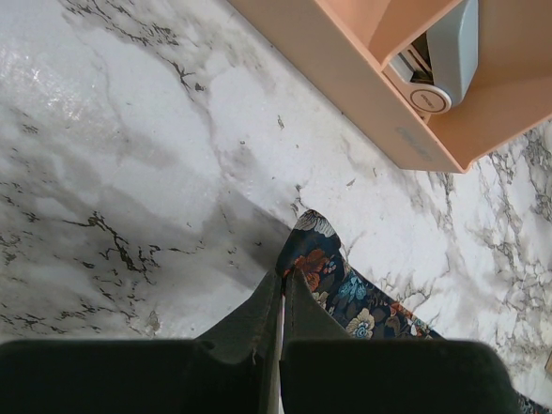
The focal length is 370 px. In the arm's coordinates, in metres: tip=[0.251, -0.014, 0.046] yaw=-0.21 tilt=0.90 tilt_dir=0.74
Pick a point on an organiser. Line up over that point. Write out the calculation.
Organiser: at (539, 46)
Spot straight below the gripper: (246, 258)
Gap right in the picture ≈ 0.122 m
Gap up in the picture ≈ 0.100 m
Picture right, in the arm's axes = (cos(yaw), sin(yaw)) = (cos(-0.21), sin(-0.21)) = (0.978, -0.208)
Picture up, in the arm's axes = (-sin(yaw), cos(yaw)) = (0.208, 0.978)
Move = gap right * picture right + gap up * picture up = 0.122 * (0.978, -0.208) + 0.100 * (0.208, 0.978) = (0.140, 0.072) m
Goal = tip + move = (0.251, -0.014) + (0.140, 0.072) = (0.391, 0.058) m
Length of the move = sqrt(0.140^2 + 0.072^2) = 0.157 m
Lined up before moving (within 0.02 m)? 0.157 >= 0.02, so no
